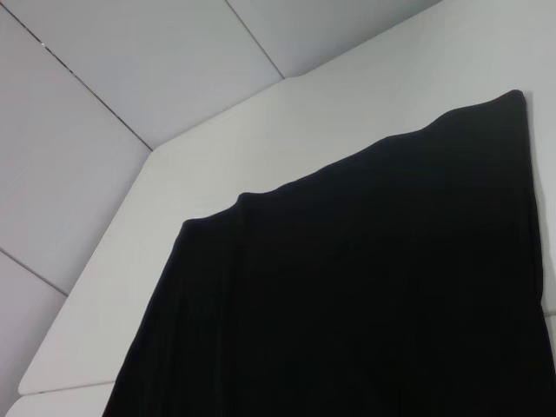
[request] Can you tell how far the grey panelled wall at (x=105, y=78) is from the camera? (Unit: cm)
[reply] About 101.1cm
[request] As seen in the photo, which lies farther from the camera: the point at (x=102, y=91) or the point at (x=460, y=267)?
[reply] The point at (x=102, y=91)
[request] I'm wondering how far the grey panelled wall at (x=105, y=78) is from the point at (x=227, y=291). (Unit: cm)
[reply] About 58.8cm
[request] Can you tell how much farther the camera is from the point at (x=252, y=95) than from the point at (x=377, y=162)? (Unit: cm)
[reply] About 39.1cm
